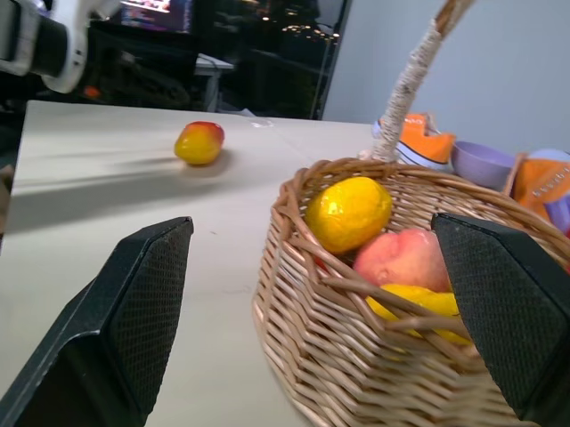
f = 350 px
Does the spot at pixel (x=69, y=232) appear closer to the camera than the spot at pixel (x=97, y=59) in this picture?
Options: No | Yes
Answer: Yes
Q: distance between the spot at pixel (x=305, y=357) and the spot at pixel (x=97, y=59)?
Options: 0.185 meters | 0.685 meters | 0.096 meters | 0.355 meters
Answer: 0.355 meters
The spot at pixel (x=199, y=132) nearer to the lens than the spot at pixel (x=302, y=393)?
Options: No | Yes
Answer: No
Compute the norm of the vector from the spot at pixel (x=13, y=222) to the spot at pixel (x=302, y=393).
Options: 0.170 meters | 0.271 meters | 0.067 meters | 0.107 meters
Answer: 0.271 meters
Could you estimate how far the spot at pixel (x=13, y=222) is from the camera?
Options: 0.575 meters | 0.289 meters
Answer: 0.289 meters
Is the spot at pixel (x=305, y=357) or is the spot at pixel (x=464, y=396) the farther one from the camera?
Options: the spot at pixel (x=305, y=357) | the spot at pixel (x=464, y=396)
Answer: the spot at pixel (x=305, y=357)
dist the spot at pixel (x=464, y=396) to the spot at pixel (x=199, y=132)?
Options: 0.644 meters | 0.236 meters | 0.390 meters
Answer: 0.390 meters
